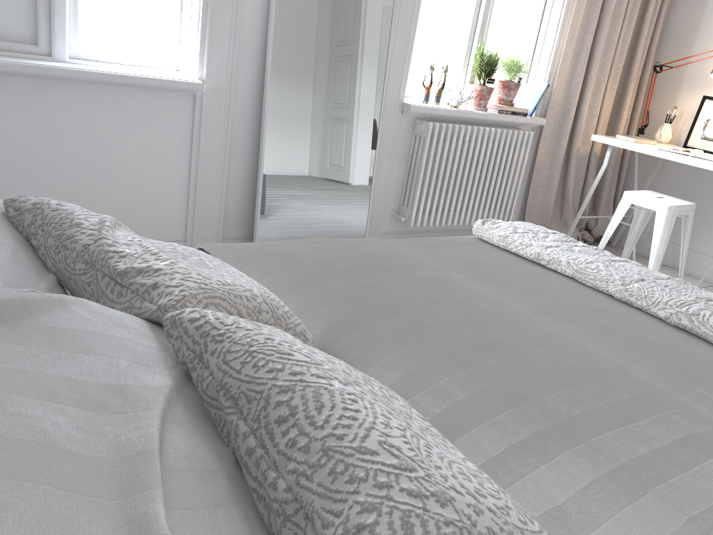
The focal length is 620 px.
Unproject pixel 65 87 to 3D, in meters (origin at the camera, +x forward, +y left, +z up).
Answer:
(2.48, 1.17, 0.71)

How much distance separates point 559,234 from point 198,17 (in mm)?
1769

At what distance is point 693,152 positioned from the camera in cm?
348

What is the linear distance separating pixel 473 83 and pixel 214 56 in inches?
64.3

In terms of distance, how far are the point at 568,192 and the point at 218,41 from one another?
2.48m

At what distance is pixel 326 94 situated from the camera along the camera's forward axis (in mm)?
3028

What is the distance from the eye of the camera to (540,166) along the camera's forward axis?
13.2ft

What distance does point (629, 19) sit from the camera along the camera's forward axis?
392 cm

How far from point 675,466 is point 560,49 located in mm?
3474

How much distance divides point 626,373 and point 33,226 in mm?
1060

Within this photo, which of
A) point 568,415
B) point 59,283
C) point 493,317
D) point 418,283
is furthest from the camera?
point 418,283

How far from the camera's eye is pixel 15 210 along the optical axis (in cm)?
107

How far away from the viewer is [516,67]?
3.69 m

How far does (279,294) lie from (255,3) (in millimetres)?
1948

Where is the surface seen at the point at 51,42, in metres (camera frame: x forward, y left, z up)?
(2.47, 1.22, 0.89)

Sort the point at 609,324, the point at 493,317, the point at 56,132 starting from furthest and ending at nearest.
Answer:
the point at 56,132 > the point at 609,324 > the point at 493,317

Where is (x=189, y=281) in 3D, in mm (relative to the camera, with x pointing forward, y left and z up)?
(865, 235, -22)

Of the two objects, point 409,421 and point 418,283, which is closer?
point 409,421

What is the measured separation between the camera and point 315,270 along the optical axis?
4.49 ft

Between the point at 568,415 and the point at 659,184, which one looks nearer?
the point at 568,415

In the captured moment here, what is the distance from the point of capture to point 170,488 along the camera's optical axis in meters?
0.57

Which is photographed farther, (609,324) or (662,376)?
(609,324)

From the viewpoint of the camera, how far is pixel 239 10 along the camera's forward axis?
8.88 ft
